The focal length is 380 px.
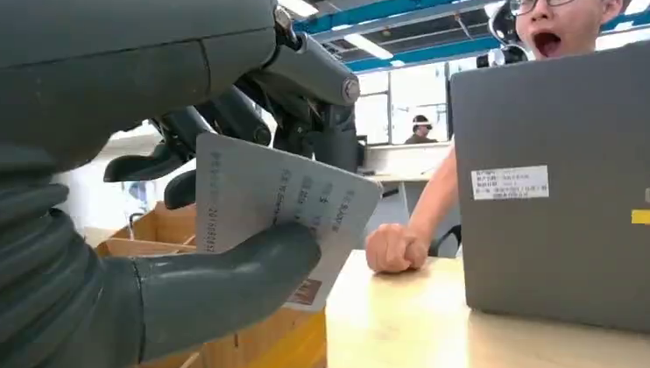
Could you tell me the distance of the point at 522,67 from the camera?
1.063 feet

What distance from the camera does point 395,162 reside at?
114.26 inches

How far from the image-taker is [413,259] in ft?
1.853

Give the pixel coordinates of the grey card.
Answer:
[279,214]

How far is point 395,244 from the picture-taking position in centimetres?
55.5
